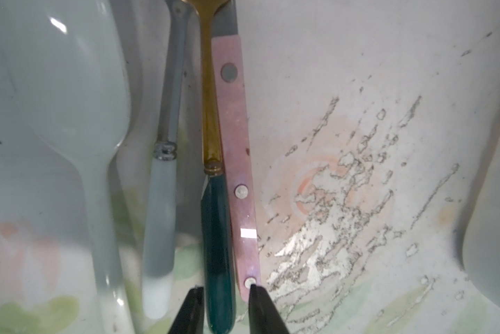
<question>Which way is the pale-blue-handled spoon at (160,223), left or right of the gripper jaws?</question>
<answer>My answer: left.</answer>
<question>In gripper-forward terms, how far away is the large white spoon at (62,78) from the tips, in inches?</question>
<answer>Close to 0.8 in.</answer>
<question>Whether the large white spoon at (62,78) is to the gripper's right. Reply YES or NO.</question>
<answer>NO</answer>
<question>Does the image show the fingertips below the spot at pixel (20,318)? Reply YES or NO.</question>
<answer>NO.</answer>
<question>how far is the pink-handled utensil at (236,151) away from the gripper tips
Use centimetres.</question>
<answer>It measures 5.2 cm.</answer>
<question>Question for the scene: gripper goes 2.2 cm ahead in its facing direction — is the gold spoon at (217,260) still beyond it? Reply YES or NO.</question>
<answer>NO</answer>
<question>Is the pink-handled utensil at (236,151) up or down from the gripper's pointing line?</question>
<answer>You'd move up.</answer>
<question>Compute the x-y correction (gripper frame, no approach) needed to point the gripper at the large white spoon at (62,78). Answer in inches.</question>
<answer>You'd move 2.2 in left and 2.9 in up.</answer>
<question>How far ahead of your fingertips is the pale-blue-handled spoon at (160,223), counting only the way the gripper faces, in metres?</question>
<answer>0.013 m ahead.</answer>
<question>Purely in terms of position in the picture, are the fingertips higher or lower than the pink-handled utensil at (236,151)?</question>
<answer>In the picture, the fingertips appear lower than the pink-handled utensil at (236,151).</answer>
